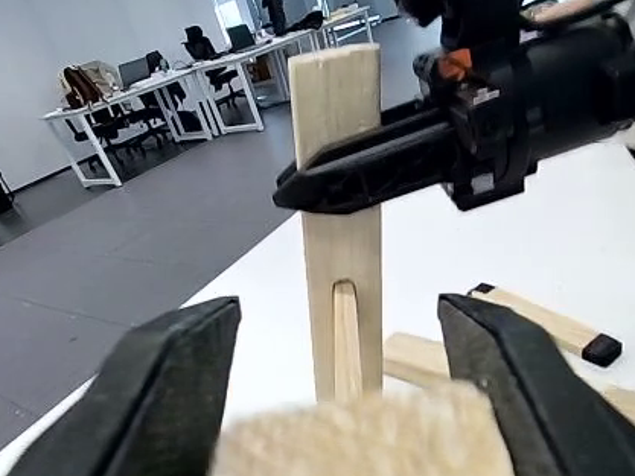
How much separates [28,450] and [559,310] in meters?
0.395

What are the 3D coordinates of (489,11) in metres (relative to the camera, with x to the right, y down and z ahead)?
(0.071, -0.092, 0.196)

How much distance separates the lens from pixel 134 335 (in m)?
0.074

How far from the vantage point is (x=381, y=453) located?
0.059 meters

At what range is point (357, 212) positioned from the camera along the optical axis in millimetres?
206

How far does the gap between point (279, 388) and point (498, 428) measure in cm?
33.9

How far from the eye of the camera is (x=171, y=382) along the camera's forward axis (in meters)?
0.068

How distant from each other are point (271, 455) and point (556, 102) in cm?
18.8

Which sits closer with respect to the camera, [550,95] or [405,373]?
[550,95]

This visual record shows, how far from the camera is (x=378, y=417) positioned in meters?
0.064

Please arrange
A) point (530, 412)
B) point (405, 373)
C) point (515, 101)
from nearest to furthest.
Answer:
point (530, 412), point (515, 101), point (405, 373)

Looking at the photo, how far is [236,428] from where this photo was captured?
0.066 metres

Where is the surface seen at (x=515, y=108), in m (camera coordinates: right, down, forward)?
(0.081, -0.052, 0.189)

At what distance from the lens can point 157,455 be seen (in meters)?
0.061

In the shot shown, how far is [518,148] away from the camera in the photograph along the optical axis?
0.194m

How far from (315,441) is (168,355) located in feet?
0.083

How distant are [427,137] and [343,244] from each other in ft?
0.192

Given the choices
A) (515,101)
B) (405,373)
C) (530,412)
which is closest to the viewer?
(530,412)

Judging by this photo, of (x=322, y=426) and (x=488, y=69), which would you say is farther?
(x=488, y=69)

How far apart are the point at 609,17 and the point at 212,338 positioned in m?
0.216

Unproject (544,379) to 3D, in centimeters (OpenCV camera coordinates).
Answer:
(3.1, 1.9, 5.9)

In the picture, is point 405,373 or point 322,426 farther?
point 405,373

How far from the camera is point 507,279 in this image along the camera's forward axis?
1.412ft
